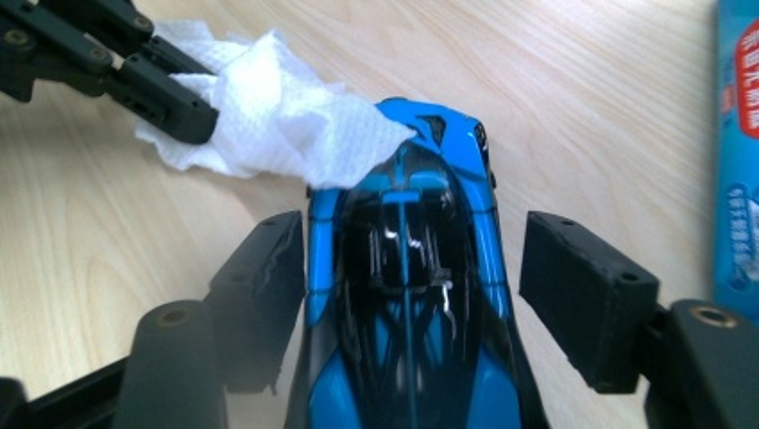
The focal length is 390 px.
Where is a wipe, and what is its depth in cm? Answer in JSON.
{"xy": [299, 129], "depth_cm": 14.5}
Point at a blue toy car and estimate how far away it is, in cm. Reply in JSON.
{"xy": [412, 361], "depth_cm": 10.1}
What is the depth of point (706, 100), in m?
0.172
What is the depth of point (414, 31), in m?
0.212
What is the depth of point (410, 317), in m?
0.105
